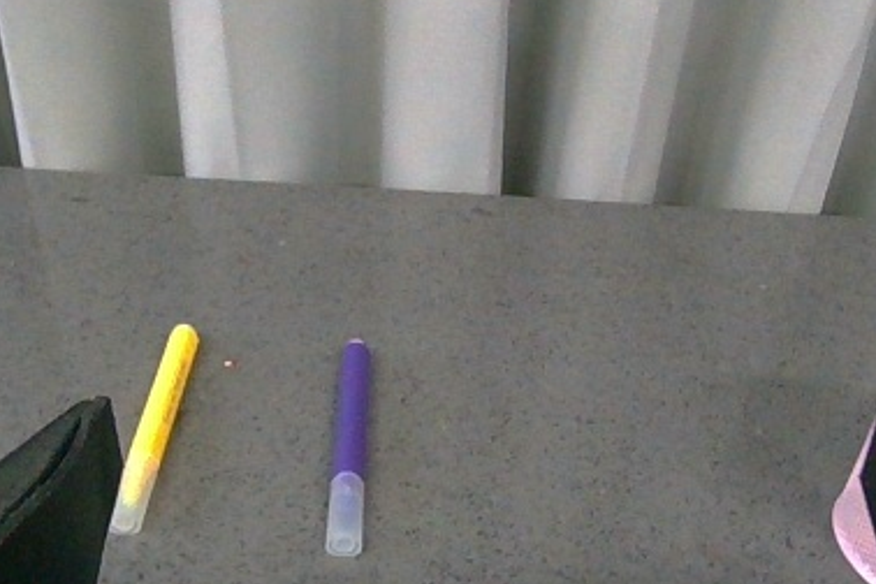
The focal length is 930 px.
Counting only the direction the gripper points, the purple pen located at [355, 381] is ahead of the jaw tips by 29.9 centimetres.
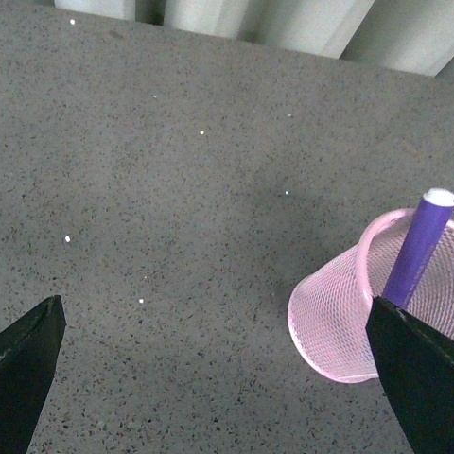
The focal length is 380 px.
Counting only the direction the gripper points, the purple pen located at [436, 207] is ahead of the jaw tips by 6.9 centimetres.
